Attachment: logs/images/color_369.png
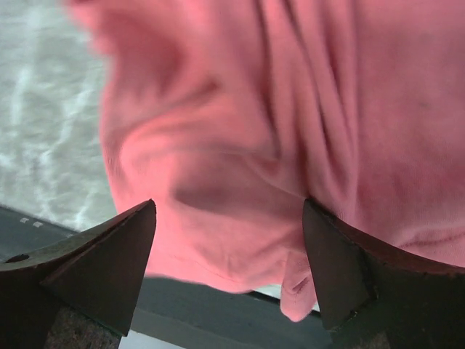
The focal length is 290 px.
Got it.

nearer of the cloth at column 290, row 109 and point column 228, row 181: The cloth at column 290, row 109
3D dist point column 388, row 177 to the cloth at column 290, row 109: 0.06 m
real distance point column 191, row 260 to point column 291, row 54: 0.14 m
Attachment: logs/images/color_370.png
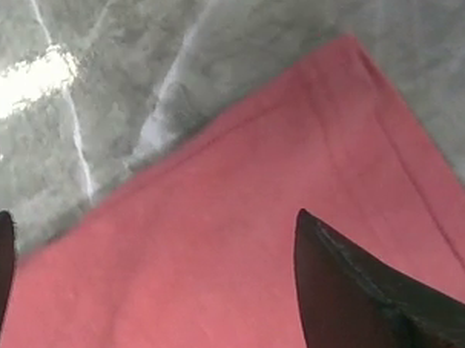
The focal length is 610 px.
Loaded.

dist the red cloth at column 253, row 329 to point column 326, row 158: 0.07 m
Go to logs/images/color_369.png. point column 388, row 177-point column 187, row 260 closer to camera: Point column 388, row 177
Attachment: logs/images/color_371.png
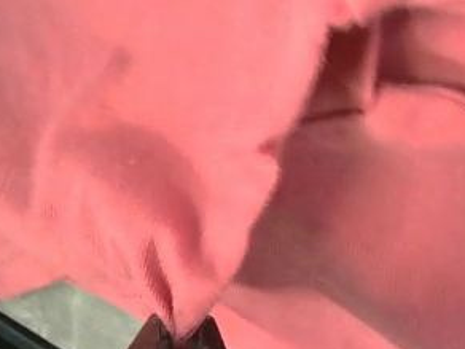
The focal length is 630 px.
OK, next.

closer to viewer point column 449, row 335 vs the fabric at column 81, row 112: Point column 449, row 335
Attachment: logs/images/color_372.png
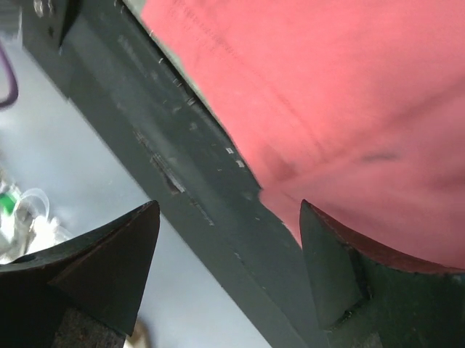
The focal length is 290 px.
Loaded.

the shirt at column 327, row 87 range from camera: 0.14 m
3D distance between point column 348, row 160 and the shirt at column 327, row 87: 0.04 m
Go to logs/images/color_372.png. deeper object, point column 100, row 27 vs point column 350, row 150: Point column 100, row 27
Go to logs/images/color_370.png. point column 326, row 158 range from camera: 0.21 m
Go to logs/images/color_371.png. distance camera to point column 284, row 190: 0.15 m
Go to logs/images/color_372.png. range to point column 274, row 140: 0.17 m
